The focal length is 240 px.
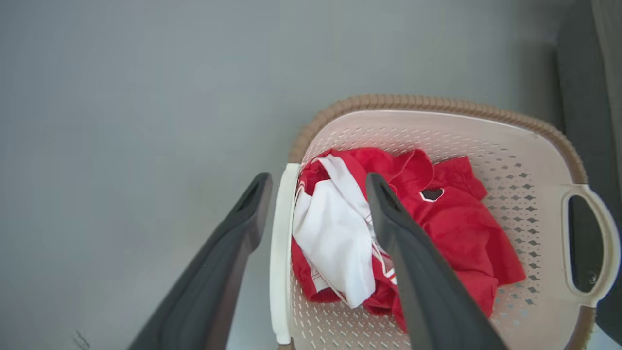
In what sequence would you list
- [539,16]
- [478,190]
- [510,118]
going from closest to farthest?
[510,118] < [478,190] < [539,16]

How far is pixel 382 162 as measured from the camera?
10.35 inches

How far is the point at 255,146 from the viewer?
0.941 feet

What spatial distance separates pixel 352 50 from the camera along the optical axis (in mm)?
324

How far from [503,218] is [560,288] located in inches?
3.11

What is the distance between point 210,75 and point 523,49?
50.1 cm

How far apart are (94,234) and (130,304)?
8.6 cm

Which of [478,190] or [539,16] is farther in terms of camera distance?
[539,16]

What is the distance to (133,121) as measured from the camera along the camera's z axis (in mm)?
263

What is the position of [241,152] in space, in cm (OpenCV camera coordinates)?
(-8.2, -1.7, 28.3)

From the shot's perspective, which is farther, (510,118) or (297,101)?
(297,101)

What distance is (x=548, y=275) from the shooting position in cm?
21.2

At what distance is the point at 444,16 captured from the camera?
360mm

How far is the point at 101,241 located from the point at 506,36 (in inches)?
25.31

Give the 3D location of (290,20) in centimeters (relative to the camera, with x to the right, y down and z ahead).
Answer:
(-2.5, -19.4, 31.1)

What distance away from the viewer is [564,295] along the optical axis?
0.197 meters

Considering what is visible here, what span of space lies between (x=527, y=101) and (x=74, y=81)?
0.635 meters

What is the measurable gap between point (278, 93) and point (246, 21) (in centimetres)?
10.2

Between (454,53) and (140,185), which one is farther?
(454,53)

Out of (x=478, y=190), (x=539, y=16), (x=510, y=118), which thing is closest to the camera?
(x=510, y=118)

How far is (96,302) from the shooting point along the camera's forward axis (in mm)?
240

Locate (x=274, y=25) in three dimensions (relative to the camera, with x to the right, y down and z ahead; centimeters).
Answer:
(-4.6, -18.6, 30.6)

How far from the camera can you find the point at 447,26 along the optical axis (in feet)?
1.176
